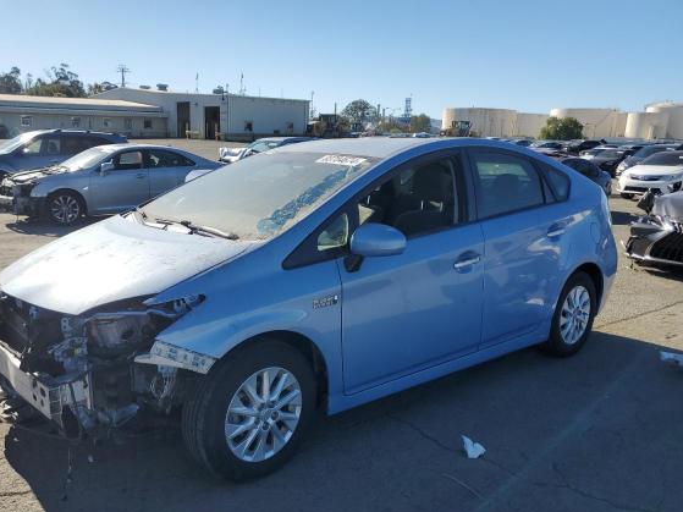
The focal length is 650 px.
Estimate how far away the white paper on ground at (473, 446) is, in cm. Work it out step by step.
Edge pixels: (461, 438), (485, 451)
Actual size ≈ 16.7 cm
Size in pixels = √((485 - 461)² + (451 - 438)²) = 27 px
Depth = focal length × actual size / size in pixels = 650 × 16.7 / 27 = 402.0 cm
